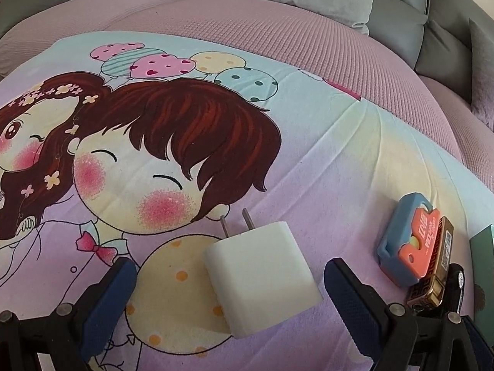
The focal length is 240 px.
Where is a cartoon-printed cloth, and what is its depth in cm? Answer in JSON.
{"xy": [134, 140], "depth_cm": 14.5}
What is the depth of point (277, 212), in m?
0.132
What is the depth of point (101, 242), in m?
0.114
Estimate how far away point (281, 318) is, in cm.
8.3
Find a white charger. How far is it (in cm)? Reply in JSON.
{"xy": [262, 281], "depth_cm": 9.1}
